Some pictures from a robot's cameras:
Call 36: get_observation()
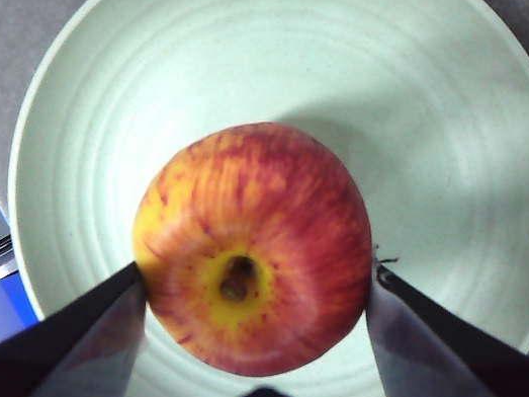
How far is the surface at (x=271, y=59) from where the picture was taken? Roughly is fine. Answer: roughly 173 millimetres
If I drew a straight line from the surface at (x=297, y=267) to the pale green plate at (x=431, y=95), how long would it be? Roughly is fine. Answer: roughly 95 millimetres
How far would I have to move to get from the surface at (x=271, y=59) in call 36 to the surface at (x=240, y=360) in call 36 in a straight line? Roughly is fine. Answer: roughly 110 millimetres
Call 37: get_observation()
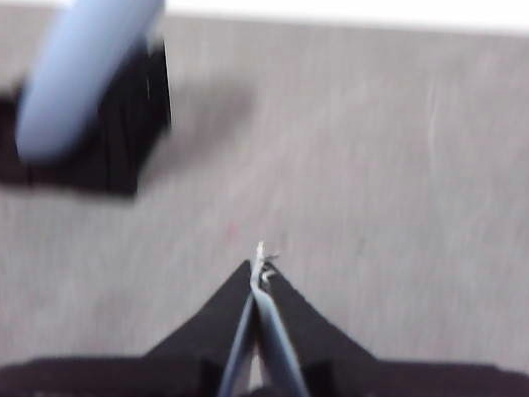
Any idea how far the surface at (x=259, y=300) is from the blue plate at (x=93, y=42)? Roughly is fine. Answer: roughly 201 millimetres
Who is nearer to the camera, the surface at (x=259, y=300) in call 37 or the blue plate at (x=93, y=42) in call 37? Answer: the surface at (x=259, y=300) in call 37
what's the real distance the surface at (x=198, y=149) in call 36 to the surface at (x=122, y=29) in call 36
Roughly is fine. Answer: roughly 80 millimetres
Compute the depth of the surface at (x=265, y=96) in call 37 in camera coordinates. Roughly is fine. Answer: roughly 488 millimetres
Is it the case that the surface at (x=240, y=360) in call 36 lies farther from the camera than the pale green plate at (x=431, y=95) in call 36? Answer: no
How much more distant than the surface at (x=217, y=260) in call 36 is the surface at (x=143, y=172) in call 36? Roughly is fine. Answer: roughly 74 millimetres
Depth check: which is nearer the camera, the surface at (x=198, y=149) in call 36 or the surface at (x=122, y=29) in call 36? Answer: the surface at (x=198, y=149) in call 36
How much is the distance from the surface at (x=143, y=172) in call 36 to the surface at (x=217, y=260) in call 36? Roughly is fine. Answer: roughly 88 millimetres
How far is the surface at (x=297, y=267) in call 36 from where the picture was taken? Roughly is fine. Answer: roughly 109 millimetres
